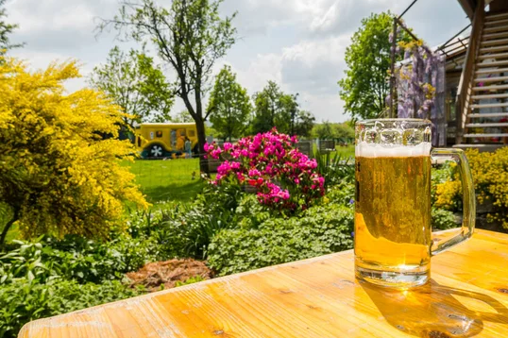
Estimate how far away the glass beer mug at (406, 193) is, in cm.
77.7
